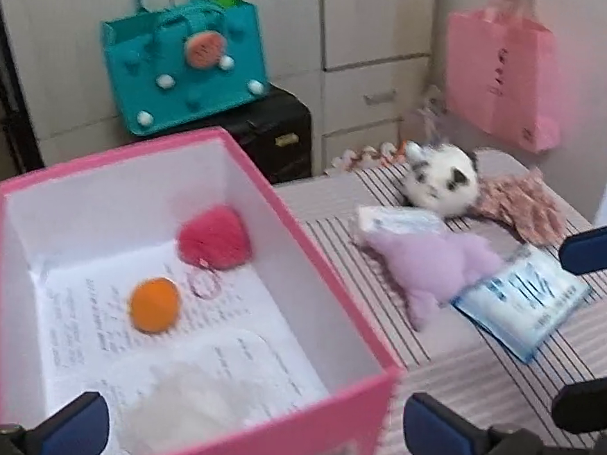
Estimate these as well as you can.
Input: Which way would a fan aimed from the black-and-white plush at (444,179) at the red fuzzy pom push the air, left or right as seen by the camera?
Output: left
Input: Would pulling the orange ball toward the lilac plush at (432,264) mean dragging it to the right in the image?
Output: yes
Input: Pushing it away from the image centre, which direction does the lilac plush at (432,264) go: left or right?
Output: right
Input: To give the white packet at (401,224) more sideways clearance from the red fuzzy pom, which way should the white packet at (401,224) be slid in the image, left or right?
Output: right
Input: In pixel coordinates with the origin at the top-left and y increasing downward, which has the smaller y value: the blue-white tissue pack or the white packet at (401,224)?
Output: the white packet
